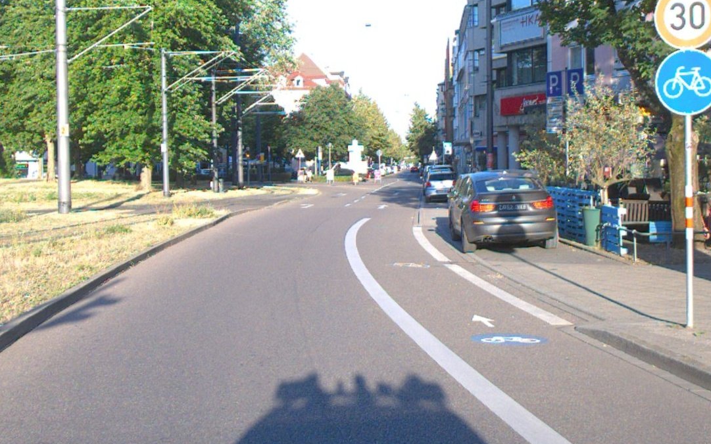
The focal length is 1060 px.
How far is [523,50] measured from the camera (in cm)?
5942

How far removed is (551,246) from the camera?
21025 mm

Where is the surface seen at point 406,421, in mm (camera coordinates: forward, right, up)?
(6771, 322, -1200)

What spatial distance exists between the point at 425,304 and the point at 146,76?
44.6m

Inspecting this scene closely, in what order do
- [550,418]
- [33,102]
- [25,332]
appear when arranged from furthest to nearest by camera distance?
[33,102], [25,332], [550,418]

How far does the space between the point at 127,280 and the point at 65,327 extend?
14.7 feet

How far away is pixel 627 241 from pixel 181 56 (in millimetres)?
37985

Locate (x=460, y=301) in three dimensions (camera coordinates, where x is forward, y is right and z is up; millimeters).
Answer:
(13183, 1298, -930)

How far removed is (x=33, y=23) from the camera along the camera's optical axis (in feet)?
181

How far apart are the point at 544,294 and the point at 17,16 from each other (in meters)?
55.8

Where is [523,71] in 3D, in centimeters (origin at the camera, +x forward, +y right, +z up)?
(5933, 940, 801)

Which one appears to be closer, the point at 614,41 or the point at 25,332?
the point at 25,332

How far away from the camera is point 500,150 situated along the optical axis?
69.9 meters

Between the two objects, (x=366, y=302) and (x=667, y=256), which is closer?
(x=366, y=302)

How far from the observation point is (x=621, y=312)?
11863 mm

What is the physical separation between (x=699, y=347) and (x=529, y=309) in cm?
346

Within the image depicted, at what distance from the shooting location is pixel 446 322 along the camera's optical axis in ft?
36.6

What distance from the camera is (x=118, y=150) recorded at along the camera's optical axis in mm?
55852

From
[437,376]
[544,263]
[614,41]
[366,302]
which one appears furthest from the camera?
[614,41]

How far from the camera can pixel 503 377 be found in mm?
8266

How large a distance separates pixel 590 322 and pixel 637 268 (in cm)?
583

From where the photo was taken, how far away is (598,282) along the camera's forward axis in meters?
15.0

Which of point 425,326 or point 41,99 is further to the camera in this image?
point 41,99
